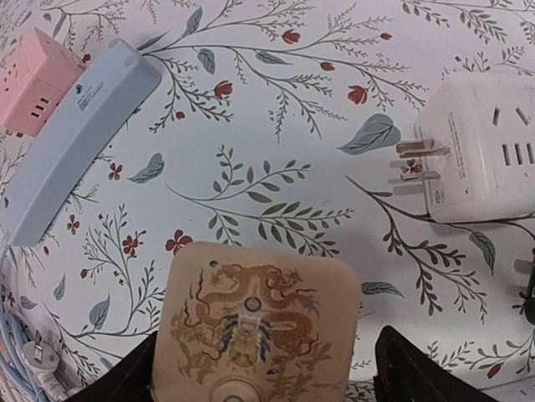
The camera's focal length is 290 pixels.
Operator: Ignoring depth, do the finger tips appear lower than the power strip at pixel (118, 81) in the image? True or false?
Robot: True
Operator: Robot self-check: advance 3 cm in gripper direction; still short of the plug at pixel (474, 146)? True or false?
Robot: False
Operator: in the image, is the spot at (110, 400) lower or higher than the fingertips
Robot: Lower
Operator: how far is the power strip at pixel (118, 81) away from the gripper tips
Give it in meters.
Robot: 0.161 m
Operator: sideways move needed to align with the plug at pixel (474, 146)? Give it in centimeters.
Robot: Right by 6.9 cm
